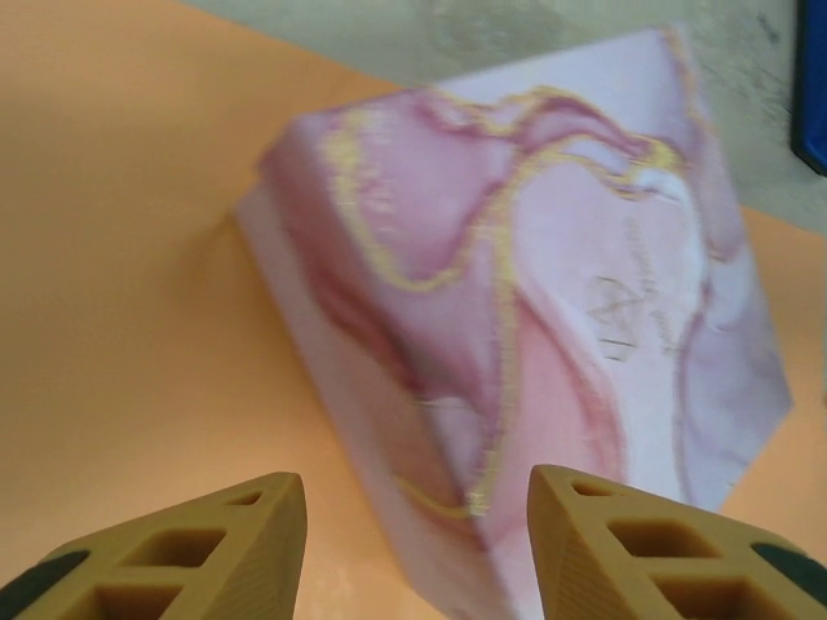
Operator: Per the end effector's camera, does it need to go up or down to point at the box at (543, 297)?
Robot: In the wrist camera frame, the gripper points at the box at (543, 297) by going up.
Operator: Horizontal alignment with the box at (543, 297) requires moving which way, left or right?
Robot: The side of the gripper that the box at (543, 297) is on is the right.
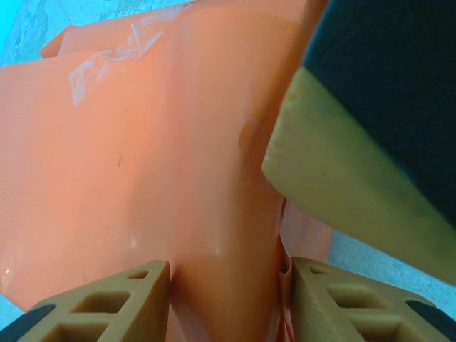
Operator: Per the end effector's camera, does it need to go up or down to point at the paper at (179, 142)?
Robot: In the wrist camera frame, the gripper points at the paper at (179, 142) by going up.
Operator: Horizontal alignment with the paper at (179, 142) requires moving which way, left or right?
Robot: The side of the gripper that the paper at (179, 142) is on is the left.
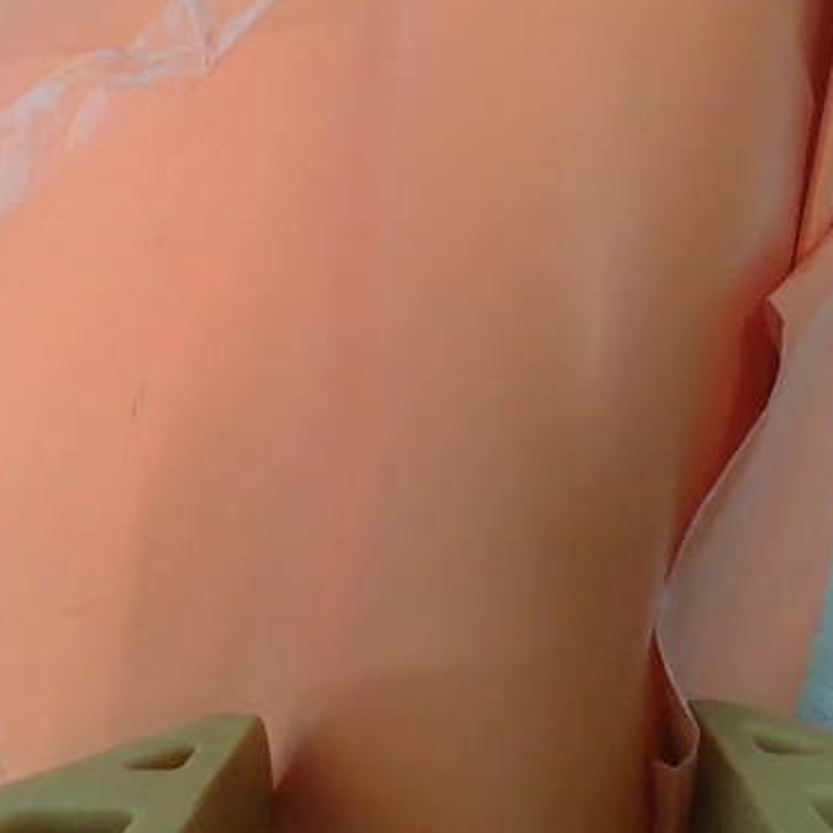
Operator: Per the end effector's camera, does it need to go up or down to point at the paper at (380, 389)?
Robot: In the wrist camera frame, the gripper points at the paper at (380, 389) by going up.
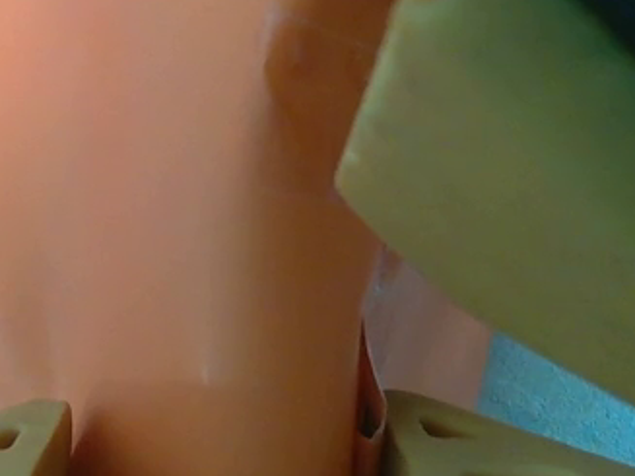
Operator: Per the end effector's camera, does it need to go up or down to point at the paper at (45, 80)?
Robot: In the wrist camera frame, the gripper points at the paper at (45, 80) by going up.
